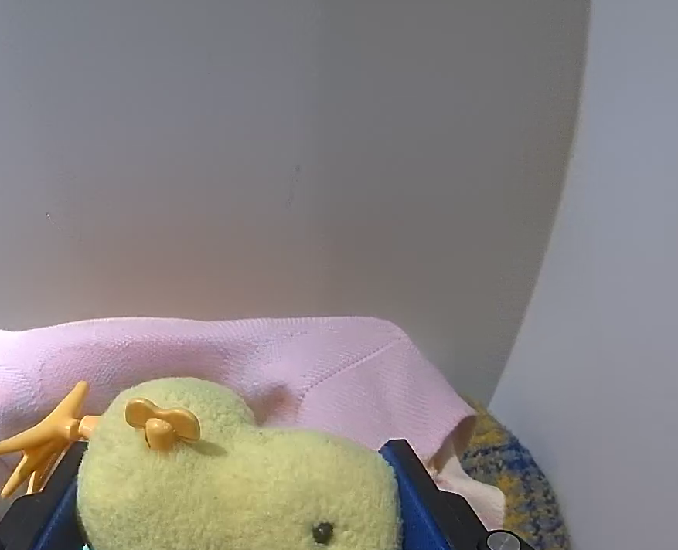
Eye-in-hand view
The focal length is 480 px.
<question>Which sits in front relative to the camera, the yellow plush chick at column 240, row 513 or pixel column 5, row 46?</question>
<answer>It looks like the yellow plush chick at column 240, row 513 is nearer.</answer>
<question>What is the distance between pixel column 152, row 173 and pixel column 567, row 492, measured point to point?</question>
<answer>About 15.6 inches.</answer>
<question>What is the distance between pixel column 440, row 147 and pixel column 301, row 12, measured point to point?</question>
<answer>5.0 inches</answer>
